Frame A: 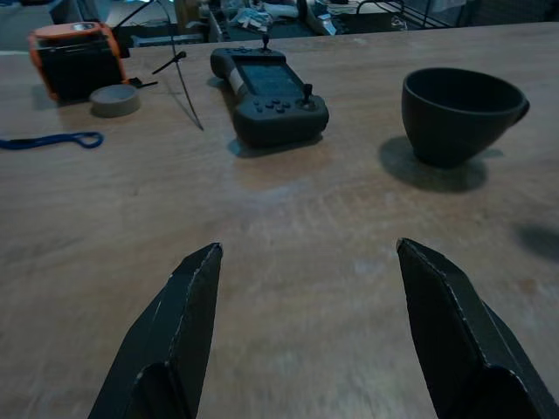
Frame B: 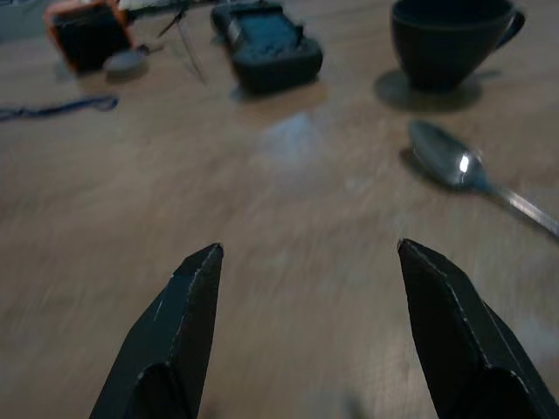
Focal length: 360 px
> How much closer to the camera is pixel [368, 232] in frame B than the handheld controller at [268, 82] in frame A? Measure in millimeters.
167 mm.
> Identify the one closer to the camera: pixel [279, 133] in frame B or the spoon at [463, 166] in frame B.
The spoon at [463, 166] in frame B.
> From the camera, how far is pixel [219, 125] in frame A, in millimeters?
395 mm.
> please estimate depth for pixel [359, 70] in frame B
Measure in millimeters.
398 mm.
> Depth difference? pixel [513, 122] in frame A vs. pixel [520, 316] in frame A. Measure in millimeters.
66 mm.
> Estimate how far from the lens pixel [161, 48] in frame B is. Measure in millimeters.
491 mm.
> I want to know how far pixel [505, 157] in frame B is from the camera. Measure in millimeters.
273 mm.
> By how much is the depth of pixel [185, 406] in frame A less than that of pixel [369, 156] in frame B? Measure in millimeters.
218 mm.
